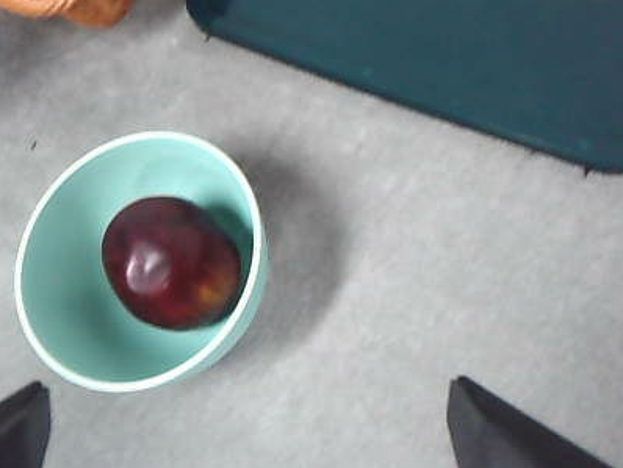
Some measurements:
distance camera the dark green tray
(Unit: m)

I'd say 0.341 m.

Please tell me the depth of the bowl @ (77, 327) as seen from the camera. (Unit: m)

The bowl @ (77, 327) sits about 0.327 m away.

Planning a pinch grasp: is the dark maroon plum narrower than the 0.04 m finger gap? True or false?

false

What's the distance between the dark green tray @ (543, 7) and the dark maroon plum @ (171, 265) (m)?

About 0.217 m.

